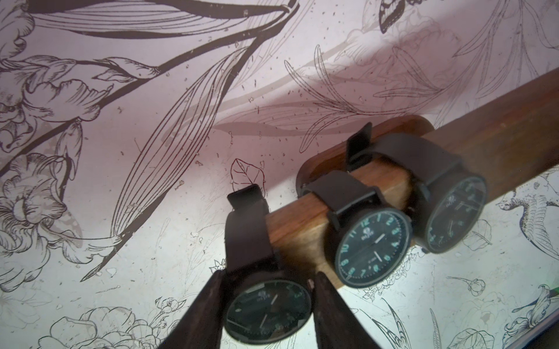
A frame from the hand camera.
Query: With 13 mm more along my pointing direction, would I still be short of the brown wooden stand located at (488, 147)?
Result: yes
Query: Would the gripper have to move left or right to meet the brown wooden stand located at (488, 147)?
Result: right
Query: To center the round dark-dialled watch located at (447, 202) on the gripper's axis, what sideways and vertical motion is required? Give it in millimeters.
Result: right: 79 mm / up: 37 mm
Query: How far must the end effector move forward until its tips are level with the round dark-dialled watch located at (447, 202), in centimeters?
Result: about 1 cm
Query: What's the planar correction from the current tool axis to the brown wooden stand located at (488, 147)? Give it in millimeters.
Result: right: 109 mm / up: 54 mm
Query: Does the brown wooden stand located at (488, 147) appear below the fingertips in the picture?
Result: no
